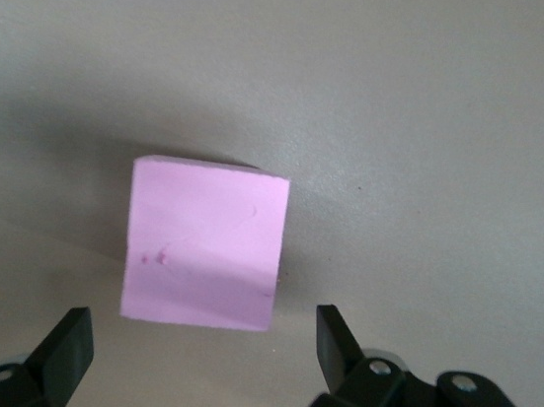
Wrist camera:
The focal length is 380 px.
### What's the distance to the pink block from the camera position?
The estimated depth of the pink block from the camera is 14.8 centimetres.

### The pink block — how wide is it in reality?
The pink block has a width of 5.9 centimetres.

